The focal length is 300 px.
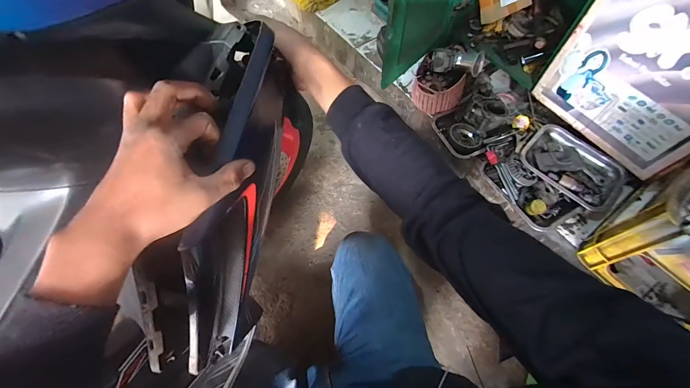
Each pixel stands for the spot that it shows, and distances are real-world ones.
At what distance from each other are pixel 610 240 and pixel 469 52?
2.536 feet

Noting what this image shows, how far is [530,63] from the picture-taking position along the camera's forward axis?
940mm

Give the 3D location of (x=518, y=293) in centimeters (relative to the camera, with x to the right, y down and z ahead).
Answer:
(15.0, 8.6, 25.7)

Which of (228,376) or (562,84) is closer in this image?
(228,376)

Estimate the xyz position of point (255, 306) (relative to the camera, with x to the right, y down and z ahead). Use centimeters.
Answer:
(-18.0, 22.5, 59.5)

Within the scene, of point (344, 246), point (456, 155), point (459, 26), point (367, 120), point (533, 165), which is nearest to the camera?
point (367, 120)

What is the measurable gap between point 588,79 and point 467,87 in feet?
1.02

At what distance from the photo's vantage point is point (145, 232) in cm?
22.0

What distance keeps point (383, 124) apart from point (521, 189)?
0.70m

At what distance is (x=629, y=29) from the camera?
69.7cm

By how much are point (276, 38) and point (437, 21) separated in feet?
2.67

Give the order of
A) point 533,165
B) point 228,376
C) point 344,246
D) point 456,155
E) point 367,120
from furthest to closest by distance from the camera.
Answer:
1. point 456,155
2. point 533,165
3. point 344,246
4. point 228,376
5. point 367,120

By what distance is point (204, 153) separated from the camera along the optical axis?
28.4 centimetres

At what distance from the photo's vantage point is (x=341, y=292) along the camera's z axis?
2.158 ft

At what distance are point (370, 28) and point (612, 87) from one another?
2.875ft

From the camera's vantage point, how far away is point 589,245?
0.76 m

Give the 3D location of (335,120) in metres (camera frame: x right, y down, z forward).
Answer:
(-0.013, -0.094, 0.383)

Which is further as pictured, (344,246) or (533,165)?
(533,165)

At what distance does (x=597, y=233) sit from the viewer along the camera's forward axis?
0.77 meters

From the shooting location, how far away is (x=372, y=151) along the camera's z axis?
362 millimetres

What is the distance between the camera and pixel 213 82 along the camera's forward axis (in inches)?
11.36

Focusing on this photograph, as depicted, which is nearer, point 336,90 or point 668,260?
point 336,90

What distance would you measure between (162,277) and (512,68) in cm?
114.6
